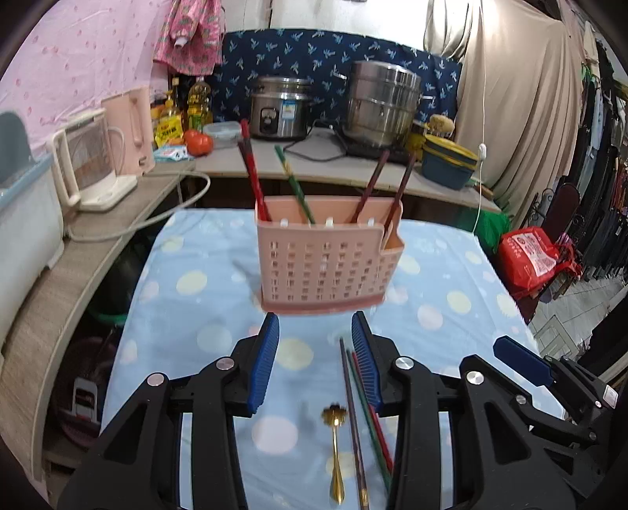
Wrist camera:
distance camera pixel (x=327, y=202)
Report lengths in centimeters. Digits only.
29.5
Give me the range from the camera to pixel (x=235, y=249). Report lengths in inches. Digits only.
16.4
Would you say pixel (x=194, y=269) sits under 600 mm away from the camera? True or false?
true
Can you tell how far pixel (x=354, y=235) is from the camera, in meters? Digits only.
0.253
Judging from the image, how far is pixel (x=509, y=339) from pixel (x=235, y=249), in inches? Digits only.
16.2
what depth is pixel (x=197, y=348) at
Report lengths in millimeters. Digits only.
265
